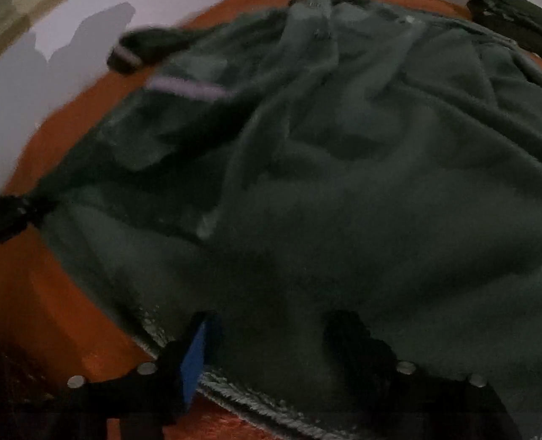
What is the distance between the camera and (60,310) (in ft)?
0.533

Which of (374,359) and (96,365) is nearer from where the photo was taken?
(374,359)

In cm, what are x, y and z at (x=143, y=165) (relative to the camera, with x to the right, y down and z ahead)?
(-10.0, -4.5, 18.5)

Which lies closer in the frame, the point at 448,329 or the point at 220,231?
the point at 448,329

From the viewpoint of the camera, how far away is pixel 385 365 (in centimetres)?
7.1

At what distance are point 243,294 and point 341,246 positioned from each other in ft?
0.186

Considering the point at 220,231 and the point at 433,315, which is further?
the point at 220,231

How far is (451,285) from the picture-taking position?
0.106m

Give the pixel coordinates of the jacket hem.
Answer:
(298, 423)

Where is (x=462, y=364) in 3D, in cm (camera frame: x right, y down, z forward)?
(9.2, 6.6, 8.3)

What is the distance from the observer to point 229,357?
0.349ft

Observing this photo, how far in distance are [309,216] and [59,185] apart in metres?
0.247

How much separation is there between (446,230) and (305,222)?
8.0 centimetres

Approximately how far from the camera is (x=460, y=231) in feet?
0.379

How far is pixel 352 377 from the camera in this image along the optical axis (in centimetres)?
7.7

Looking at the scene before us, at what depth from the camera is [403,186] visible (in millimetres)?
136

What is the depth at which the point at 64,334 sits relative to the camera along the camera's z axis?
0.148 m

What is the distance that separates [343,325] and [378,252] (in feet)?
0.147
